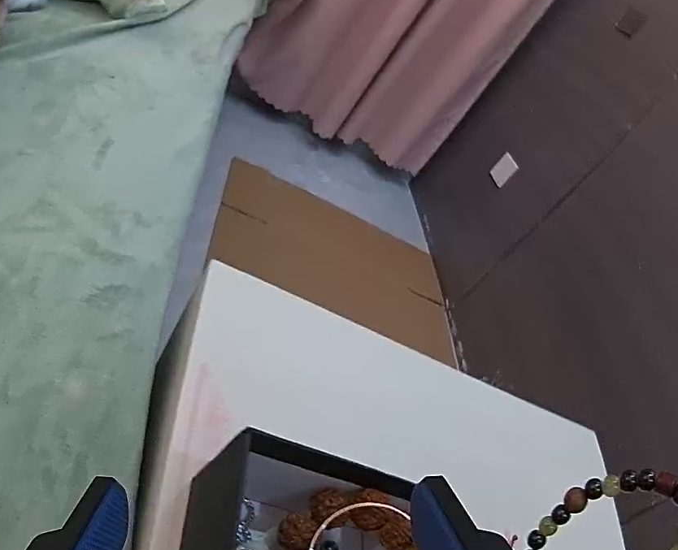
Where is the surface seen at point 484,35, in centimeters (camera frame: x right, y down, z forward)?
(48.3, -77.9, 144.0)

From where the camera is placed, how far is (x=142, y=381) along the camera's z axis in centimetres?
24.1

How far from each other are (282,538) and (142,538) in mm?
63

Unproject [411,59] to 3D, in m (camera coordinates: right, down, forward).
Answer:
(0.249, -0.694, 1.498)

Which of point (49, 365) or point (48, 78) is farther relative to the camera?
point (48, 78)

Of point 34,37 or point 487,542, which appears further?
point 34,37

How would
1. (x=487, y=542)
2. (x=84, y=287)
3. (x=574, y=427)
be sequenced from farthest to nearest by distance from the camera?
1. (x=574, y=427)
2. (x=84, y=287)
3. (x=487, y=542)

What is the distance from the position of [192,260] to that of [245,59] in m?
0.85

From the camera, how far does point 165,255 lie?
1.028 feet

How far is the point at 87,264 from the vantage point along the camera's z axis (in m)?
0.26

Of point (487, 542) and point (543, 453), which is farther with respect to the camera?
point (543, 453)

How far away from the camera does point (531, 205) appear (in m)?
1.26

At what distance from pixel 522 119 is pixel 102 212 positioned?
55.58 inches

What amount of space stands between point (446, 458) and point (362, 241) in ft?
3.64

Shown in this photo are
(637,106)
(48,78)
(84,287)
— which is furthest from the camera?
(637,106)

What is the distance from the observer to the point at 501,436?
38.3 centimetres

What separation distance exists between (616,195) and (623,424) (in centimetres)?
51.3

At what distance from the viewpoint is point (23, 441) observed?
6.95 inches

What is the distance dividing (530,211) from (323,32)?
0.80m

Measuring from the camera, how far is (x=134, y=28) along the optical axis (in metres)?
0.56

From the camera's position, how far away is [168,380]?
0.26 m

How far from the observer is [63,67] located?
402 mm

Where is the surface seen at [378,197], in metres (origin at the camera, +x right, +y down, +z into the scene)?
(0.136, -0.261, 1.677)
